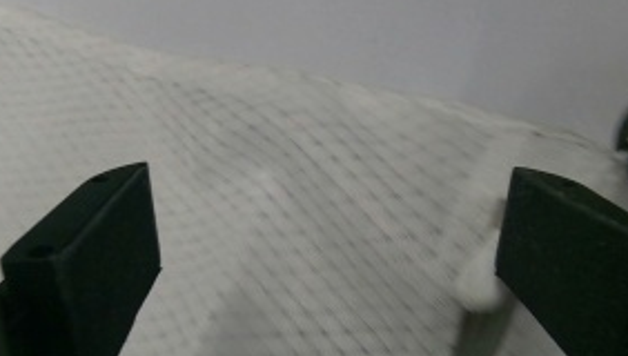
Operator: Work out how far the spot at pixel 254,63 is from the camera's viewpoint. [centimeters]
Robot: 21 centimeters
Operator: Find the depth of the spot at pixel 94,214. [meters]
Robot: 0.08 meters
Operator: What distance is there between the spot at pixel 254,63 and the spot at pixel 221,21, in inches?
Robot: 1 inch
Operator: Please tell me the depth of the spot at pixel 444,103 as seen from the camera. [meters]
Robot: 0.20 meters
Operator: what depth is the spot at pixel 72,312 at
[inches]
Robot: 3 inches
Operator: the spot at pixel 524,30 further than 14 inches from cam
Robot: no
